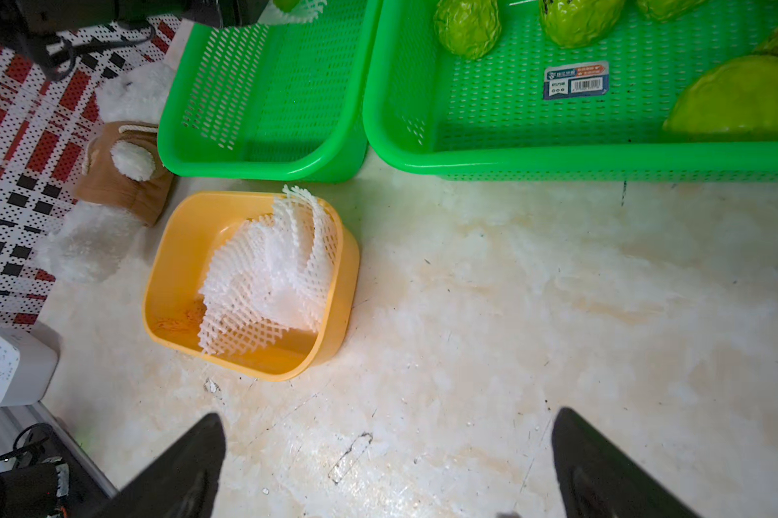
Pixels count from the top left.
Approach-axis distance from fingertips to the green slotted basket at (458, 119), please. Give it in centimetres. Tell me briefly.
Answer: About 31.5 cm along the axis.
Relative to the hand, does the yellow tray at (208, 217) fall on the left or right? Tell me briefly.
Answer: I'd say left.
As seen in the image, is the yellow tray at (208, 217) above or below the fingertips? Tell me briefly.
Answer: The yellow tray at (208, 217) appears above the fingertips in the image.
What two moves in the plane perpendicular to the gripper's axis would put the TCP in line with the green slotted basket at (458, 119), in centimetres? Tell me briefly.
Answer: You'd move 8.0 cm right and 4.3 cm up.
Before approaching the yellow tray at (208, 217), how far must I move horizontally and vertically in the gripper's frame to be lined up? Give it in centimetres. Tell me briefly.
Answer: Move 22.1 cm left and 6.8 cm down.
